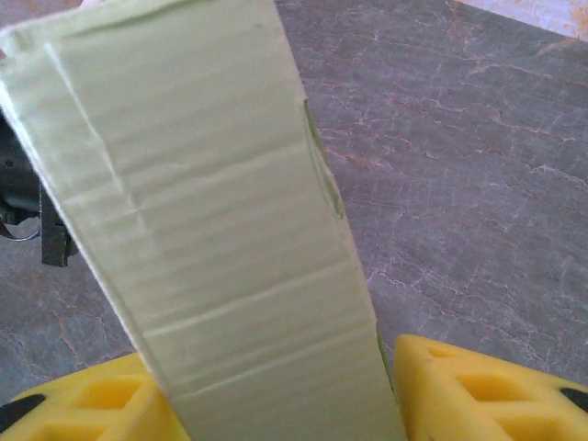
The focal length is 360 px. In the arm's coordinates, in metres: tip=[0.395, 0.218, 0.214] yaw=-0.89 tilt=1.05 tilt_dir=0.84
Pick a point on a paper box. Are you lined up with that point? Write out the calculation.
Paper box: at (158, 112)
Where the gripper would land if lowered straight down: (299, 352)
Gap right in the image ≈ -0.005 m
Gap up in the image ≈ 0.021 m
Image right, in the arm's axes = (cos(yaw), sin(yaw)) = (cos(-0.89), sin(-0.89)) = (0.629, -0.777)
Image up, in the arm's axes = (-sin(yaw), cos(yaw)) = (0.777, 0.629)
Move = gap right · image right + gap up · image up = -0.005 · (0.629, -0.777) + 0.021 · (0.777, 0.629) = (0.013, 0.017) m
New position = tip + move = (0.395, 0.218) + (0.013, 0.017) = (0.408, 0.235) m
Distance to move = √(0.013² + 0.017²) = 0.021 m
Lined up (within 0.02 m)? 0.021 ≥ 0.02, so no
